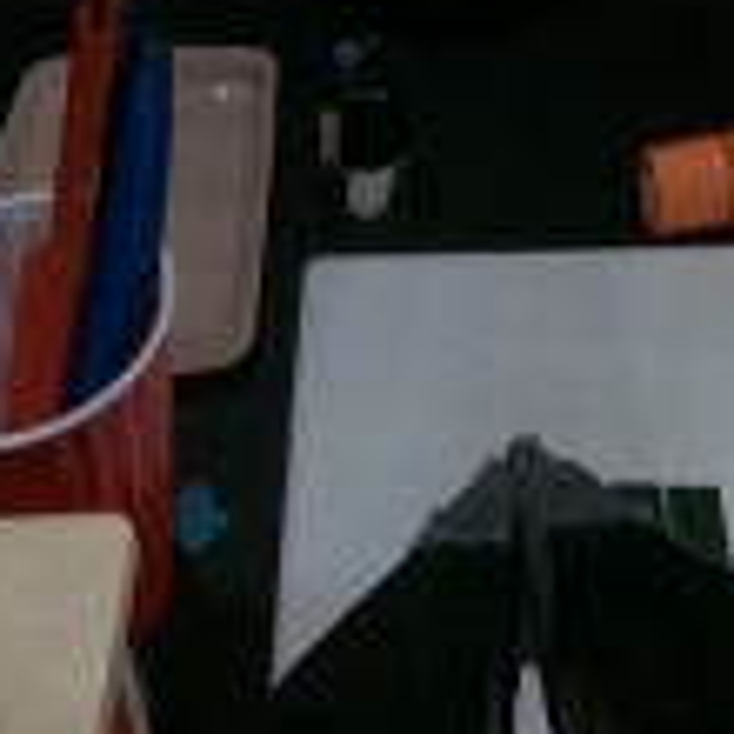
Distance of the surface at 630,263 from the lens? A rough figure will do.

0.54 m.

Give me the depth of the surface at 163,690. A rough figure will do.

0.41 m.

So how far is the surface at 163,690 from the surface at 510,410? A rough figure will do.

0.18 m.

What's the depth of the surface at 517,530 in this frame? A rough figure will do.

0.13 m.

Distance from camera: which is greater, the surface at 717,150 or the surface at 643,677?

The surface at 717,150.

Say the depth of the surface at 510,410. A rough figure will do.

0.48 m.

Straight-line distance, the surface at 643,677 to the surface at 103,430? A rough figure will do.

0.28 m.

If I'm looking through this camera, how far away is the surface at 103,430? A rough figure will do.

0.34 m.

